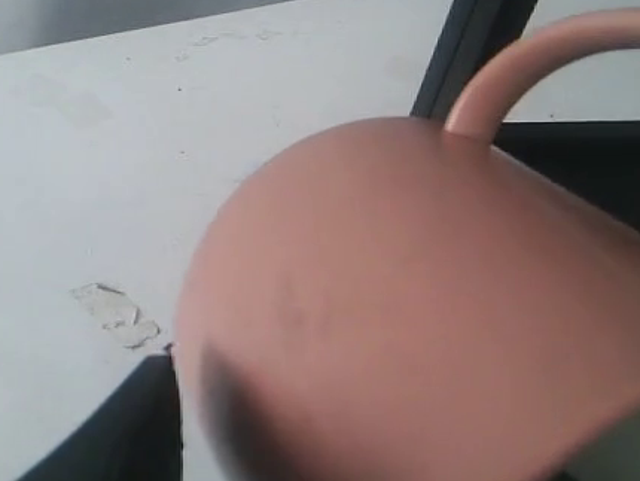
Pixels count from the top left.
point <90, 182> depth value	443 mm
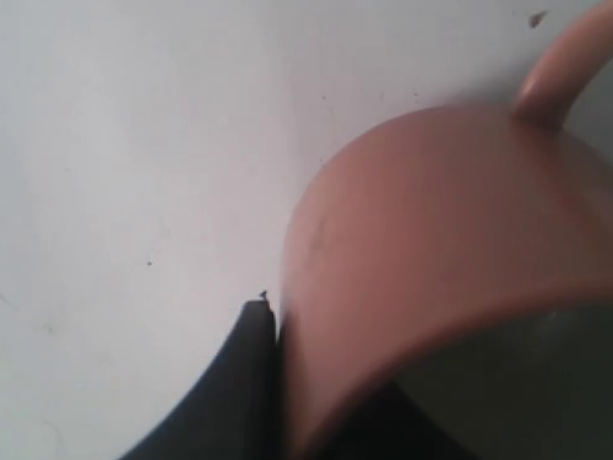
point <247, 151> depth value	155 mm
